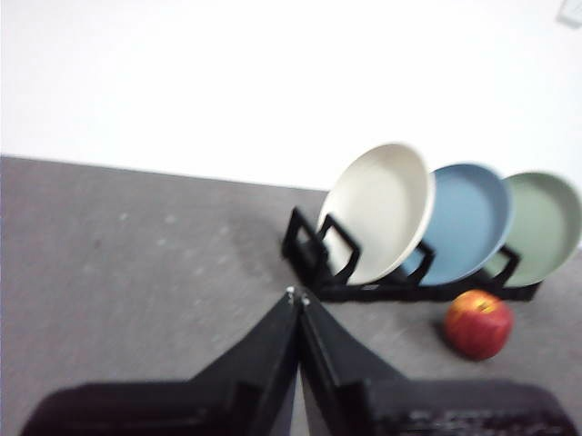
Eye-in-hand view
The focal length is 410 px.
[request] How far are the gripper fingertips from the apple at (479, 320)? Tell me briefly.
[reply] The distance separating the apple at (479, 320) from the fingertips is 40.6 cm.
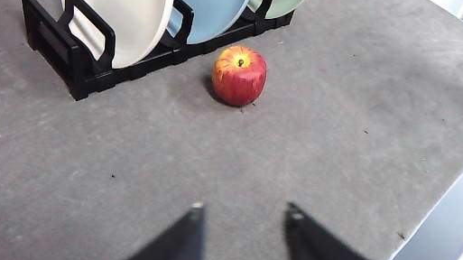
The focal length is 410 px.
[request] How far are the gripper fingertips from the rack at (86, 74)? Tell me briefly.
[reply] The distance separating the rack at (86, 74) from the fingertips is 41.4 cm.
